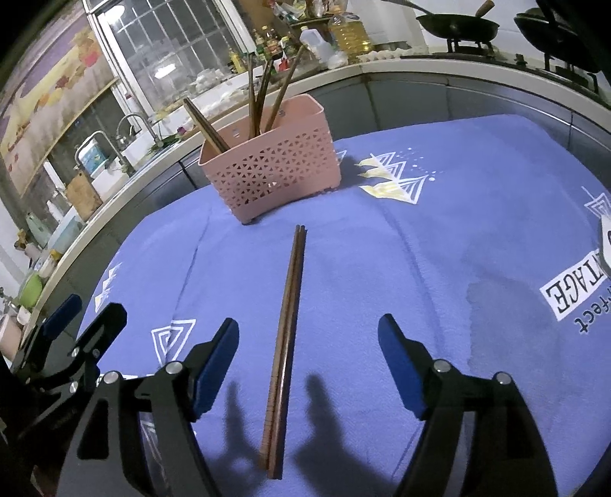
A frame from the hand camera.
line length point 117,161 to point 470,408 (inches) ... 56.5
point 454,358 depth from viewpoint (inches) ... 5.0
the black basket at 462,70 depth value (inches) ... Not visible
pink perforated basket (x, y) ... 267,168
